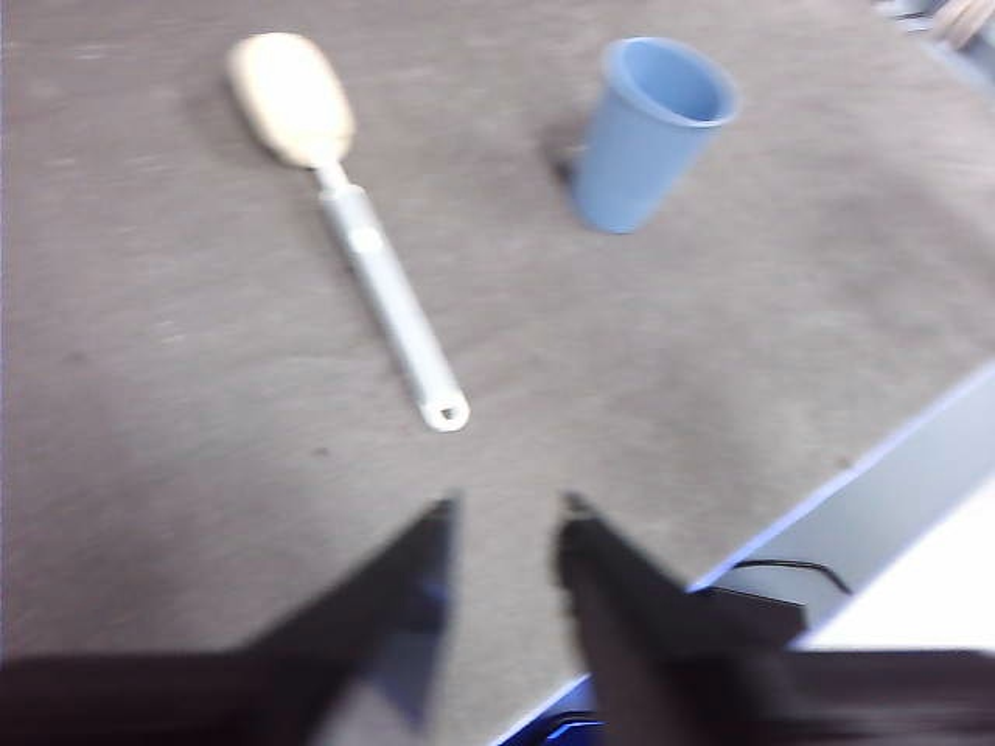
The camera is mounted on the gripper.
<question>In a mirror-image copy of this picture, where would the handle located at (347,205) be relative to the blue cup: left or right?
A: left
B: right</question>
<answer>B</answer>
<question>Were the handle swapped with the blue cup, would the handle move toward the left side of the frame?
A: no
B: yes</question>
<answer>A</answer>
